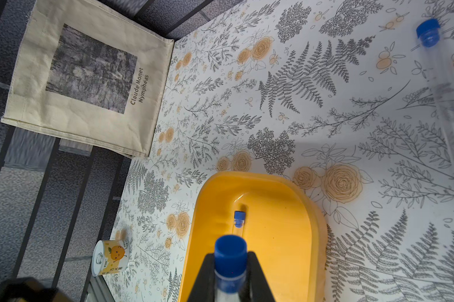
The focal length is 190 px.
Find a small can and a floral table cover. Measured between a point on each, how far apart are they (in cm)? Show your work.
Small can: pixel (111, 252), depth ≈ 47.1 cm
Floral table cover: pixel (297, 96), depth ≈ 27.5 cm
Gap in the image plane ≈ 48.2 cm
Depth gap = 47.1 − 27.5 = 19.6 cm
Distance = √(gap in the image plane² + depth gap²) = √(48.2² + 19.6²) = 52.0 cm
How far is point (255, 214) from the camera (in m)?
0.272
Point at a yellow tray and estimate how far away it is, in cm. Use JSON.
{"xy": [285, 231], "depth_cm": 23.8}
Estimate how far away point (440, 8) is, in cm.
19.0
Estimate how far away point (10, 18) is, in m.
0.484
